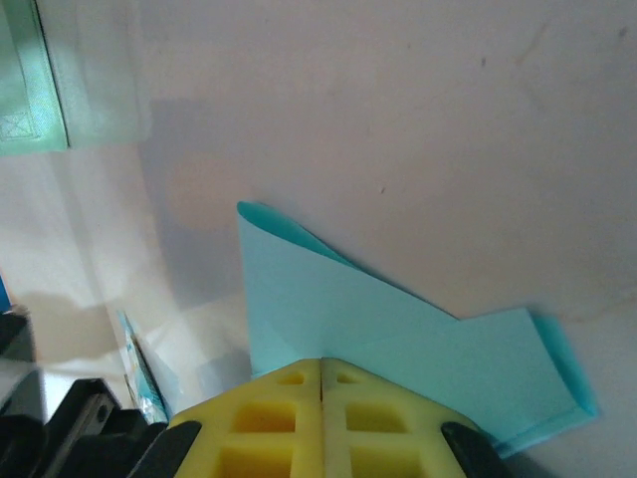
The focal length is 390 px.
camera depth of the paper plane at column 328, row 300 - 8.8 cm
farther target (pixel column 273, row 64, pixel column 169, row 402) - pixel column 169, row 402
the pouch at column 30, row 81 range from camera - 40.4 cm
pixel column 79, row 410/pixel column 413, row 296 closer to camera - pixel column 413, row 296
